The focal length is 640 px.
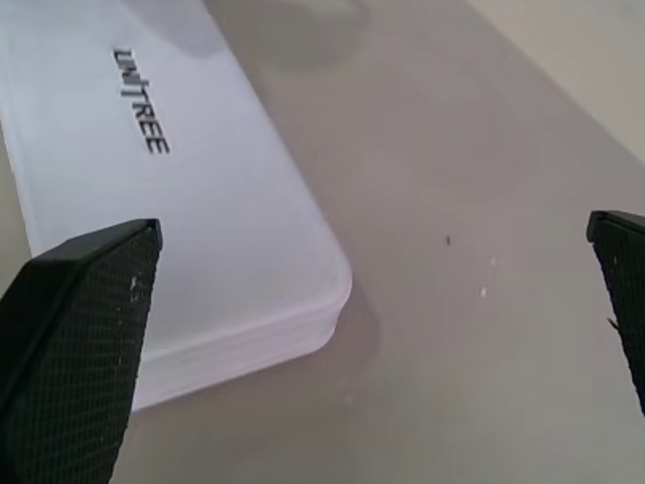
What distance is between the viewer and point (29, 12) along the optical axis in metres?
0.24

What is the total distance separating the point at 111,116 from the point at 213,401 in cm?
10.3

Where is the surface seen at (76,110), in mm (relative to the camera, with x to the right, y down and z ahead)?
(-86, -46, 217)

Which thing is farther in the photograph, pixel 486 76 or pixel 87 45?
pixel 486 76

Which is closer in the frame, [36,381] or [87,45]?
[36,381]

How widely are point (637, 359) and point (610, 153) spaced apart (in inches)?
9.73

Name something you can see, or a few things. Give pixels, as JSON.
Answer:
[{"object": "case", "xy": [140, 179]}]

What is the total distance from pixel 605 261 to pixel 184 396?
0.418ft

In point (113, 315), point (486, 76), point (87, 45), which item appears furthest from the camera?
point (486, 76)

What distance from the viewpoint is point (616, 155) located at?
307mm

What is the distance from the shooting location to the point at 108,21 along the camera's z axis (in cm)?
24.8

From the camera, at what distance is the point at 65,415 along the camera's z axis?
2.70 inches

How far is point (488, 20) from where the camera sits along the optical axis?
35.8cm

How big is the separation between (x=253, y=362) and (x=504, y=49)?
0.790 feet

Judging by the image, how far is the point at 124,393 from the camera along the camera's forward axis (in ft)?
0.28

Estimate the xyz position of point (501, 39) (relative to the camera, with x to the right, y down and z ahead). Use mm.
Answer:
(101, -115, 348)

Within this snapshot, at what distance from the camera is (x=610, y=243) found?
3.82 inches

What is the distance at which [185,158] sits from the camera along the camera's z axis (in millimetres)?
210
